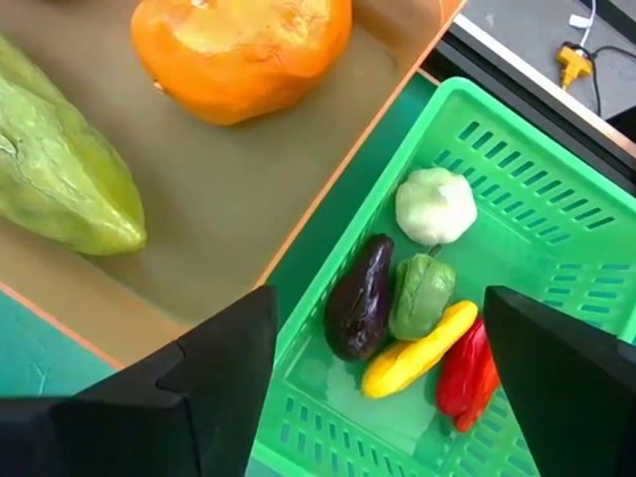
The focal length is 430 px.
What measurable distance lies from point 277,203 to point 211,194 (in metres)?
0.030

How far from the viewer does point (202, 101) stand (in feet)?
0.557

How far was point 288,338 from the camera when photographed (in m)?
0.141

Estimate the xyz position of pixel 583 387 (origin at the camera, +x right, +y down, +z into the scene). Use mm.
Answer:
(45, 26, 70)

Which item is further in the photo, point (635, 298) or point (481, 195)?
point (481, 195)

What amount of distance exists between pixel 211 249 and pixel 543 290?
160 mm

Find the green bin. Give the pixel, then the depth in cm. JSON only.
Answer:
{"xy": [553, 239], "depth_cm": 20.2}

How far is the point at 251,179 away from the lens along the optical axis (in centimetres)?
20.5

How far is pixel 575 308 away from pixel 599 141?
0.295 ft

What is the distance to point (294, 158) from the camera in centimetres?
20.8

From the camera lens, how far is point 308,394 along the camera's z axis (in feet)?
0.627

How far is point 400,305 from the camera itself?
0.578 feet

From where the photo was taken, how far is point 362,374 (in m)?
0.195

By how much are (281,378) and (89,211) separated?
101 mm

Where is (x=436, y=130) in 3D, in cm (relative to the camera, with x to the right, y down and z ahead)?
(5.1, -4.7, 18.2)

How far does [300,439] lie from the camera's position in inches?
6.06

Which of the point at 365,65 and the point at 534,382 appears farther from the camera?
the point at 365,65

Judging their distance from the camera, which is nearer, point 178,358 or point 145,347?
point 178,358
